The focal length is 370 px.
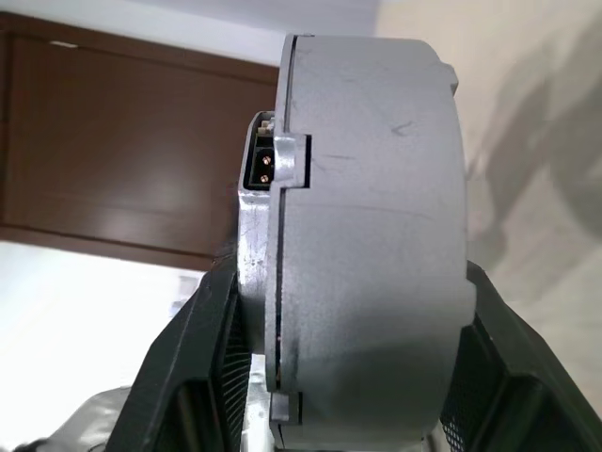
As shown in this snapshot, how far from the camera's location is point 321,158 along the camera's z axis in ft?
0.225

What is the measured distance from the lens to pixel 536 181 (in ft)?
0.558

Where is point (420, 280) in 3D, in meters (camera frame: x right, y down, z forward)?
(0.021, 0.009, 0.063)

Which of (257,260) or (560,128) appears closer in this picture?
(257,260)

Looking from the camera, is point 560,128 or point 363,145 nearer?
point 363,145

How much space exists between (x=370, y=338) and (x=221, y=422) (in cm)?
2.9

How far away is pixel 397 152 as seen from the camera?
70mm

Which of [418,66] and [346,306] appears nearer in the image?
[346,306]

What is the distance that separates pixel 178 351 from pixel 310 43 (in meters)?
0.074

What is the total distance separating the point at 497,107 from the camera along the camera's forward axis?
0.208 metres

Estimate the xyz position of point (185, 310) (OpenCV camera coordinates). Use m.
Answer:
(-0.021, 0.016, 0.071)

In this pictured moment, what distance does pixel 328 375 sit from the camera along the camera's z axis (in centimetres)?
6.4

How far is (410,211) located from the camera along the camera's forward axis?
66mm

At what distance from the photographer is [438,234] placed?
0.065 m

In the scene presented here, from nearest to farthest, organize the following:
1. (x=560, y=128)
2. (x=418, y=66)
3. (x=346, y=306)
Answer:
1. (x=346, y=306)
2. (x=418, y=66)
3. (x=560, y=128)

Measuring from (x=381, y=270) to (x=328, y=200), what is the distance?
15mm

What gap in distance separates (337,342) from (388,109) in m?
0.046

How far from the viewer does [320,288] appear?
6.3 centimetres

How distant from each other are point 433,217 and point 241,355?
45mm

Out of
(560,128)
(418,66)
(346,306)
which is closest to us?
(346,306)

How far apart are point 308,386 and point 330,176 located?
3.7 cm

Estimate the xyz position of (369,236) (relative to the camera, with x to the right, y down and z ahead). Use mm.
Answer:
(12, 2, 64)

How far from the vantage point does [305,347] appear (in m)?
0.063
